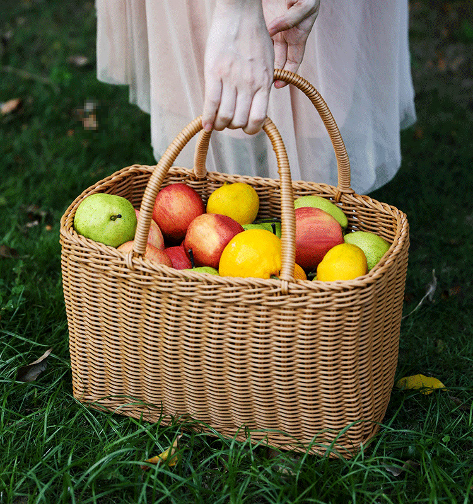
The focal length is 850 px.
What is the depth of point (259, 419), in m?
0.95
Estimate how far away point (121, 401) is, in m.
1.00
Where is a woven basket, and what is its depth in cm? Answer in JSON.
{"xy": [237, 322], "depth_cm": 89.8}
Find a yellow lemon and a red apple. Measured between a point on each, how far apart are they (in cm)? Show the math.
Yellow lemon: pixel (251, 255), depth: about 92.1 cm
Red apple: pixel (315, 235), depth: about 99.9 cm
Difference across the image: about 7.9 cm
Depth difference = 99.9 - 92.1 = 7.8 cm
Distance = sqrt(difference across the image^2 + depth difference^2) = sqrt(7.9^2 + 7.8^2) = 11.1 cm
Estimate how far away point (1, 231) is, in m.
1.32
